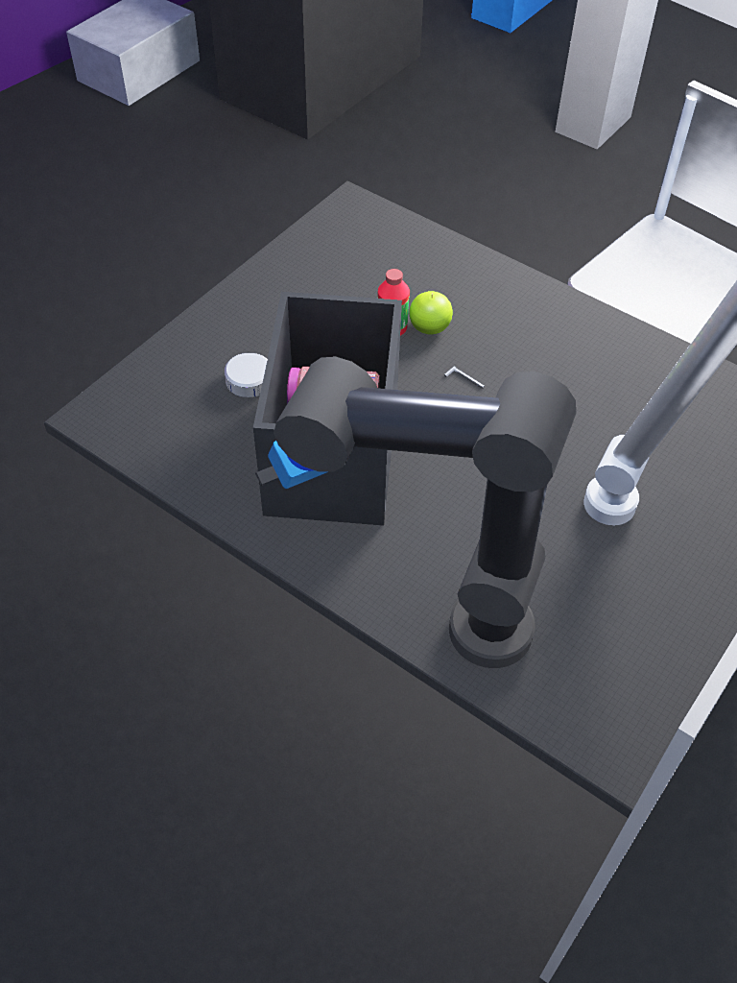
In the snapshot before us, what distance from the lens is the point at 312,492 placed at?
1.687 meters

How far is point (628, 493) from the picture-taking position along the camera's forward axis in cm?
171.4

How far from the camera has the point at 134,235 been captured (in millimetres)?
3530

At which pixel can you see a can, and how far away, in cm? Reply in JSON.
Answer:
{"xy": [245, 374], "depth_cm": 189.5}

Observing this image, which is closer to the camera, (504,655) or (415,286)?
(504,655)

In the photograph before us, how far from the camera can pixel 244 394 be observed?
1.897m

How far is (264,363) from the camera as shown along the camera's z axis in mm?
1913

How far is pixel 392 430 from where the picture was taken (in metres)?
1.257

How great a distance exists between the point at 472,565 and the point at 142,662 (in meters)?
1.321

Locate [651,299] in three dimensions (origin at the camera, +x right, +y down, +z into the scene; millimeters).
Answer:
(716, -487, 2692)

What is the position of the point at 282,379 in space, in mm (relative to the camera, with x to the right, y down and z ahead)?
(-143, -186, 1773)

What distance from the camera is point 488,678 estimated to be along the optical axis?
5.156ft

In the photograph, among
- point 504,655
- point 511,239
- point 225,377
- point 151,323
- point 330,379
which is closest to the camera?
point 330,379

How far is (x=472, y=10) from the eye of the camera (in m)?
4.375

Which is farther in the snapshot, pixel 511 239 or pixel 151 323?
pixel 511 239

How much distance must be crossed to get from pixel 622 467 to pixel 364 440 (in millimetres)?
539

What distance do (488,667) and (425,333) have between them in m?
0.699

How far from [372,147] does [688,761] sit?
245.2cm
